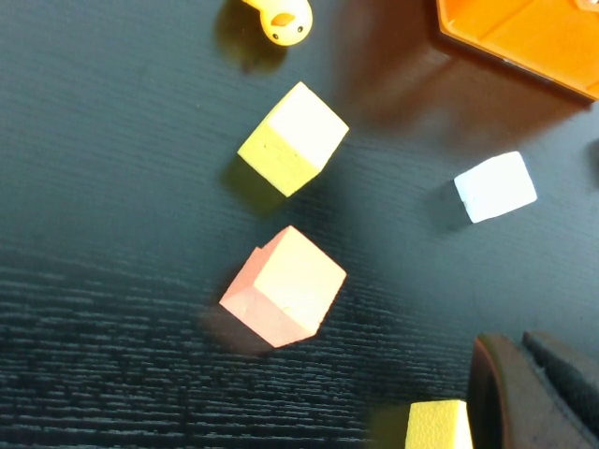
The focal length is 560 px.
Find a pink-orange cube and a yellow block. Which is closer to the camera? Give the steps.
Pink-orange cube: at (284, 290), depth ≈ 25.2 cm
Yellow block: at (294, 142), depth ≈ 28.2 cm
Compare the depths: 25.2 < 28.2
Answer: pink-orange cube
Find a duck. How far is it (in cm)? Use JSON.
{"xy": [285, 19], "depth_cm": 32.8}
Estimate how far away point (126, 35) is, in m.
0.297
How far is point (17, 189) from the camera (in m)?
0.244
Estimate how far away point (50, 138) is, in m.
0.258
